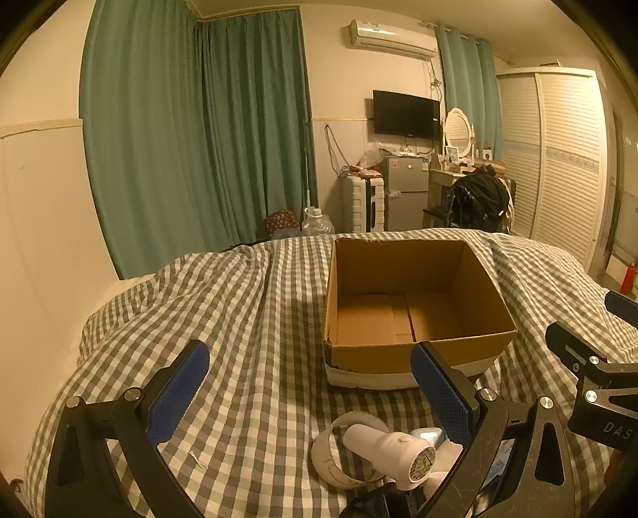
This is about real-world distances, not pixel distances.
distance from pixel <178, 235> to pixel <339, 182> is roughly 1.50 m
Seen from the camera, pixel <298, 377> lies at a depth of 0.27 m.
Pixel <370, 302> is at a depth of 0.39 m.
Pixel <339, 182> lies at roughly 2.15 m from the camera.
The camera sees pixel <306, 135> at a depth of 1.97 m.
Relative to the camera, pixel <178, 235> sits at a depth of 1.23 m.
